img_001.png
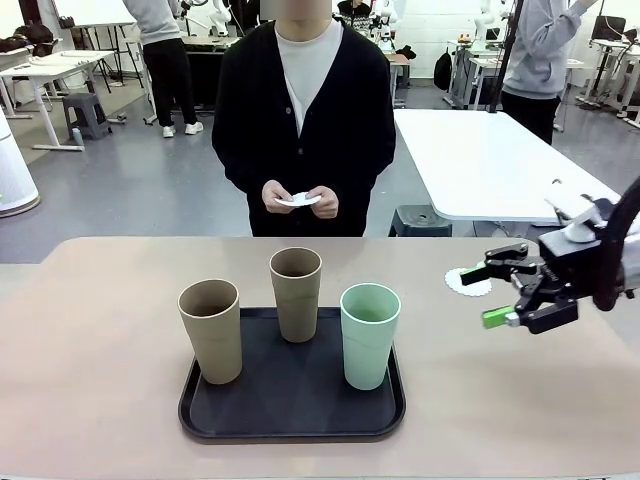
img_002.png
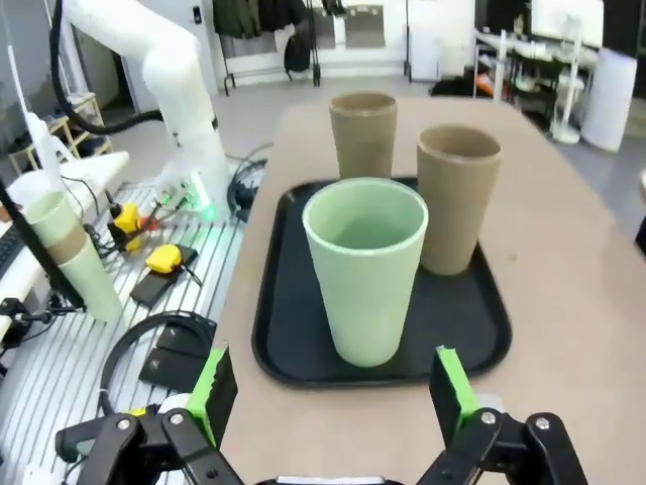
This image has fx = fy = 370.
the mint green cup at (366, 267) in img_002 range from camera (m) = 0.229
